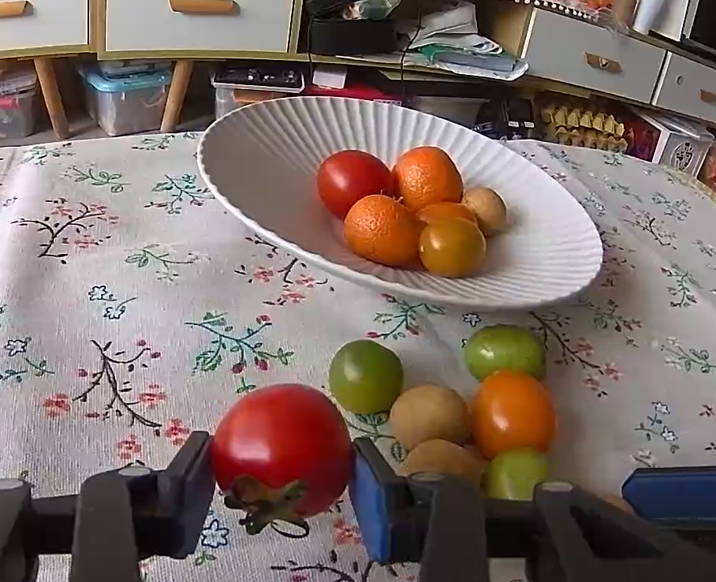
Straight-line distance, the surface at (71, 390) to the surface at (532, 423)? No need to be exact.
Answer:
Approximately 167mm.
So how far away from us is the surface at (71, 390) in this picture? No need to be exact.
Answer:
195mm, roughly.
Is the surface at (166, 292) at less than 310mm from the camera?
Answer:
Yes
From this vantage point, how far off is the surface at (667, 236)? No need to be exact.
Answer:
Close to 403mm.
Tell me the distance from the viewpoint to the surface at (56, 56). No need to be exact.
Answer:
The camera is 949mm from the surface at (56, 56).
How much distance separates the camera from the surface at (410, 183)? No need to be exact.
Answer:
It's roughly 304mm from the lens.
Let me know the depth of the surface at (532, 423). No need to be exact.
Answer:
198mm or so.
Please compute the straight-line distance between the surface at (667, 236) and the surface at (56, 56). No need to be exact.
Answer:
Just about 1051mm.
